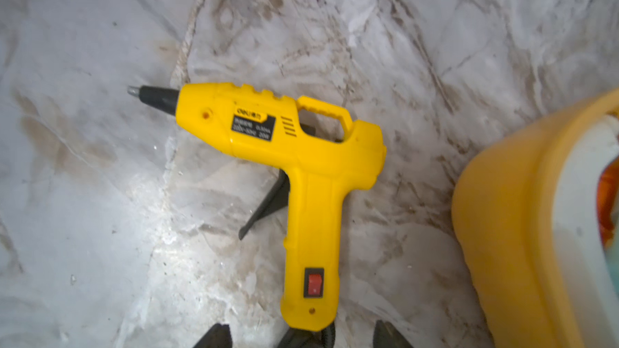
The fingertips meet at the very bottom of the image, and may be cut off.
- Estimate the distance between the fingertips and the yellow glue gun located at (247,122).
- 9.2 cm away.
